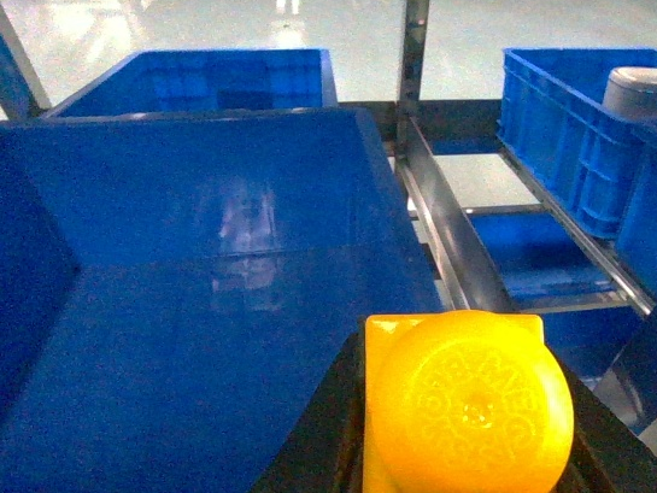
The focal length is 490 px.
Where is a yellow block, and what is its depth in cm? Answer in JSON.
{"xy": [470, 416], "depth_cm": 6.3}
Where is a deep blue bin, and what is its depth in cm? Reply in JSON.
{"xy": [164, 81], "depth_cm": 85.8}
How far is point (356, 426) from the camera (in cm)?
7.8
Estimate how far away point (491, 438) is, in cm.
6.2
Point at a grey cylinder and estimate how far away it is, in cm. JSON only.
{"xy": [639, 93], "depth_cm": 79.2}
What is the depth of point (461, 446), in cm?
6.2
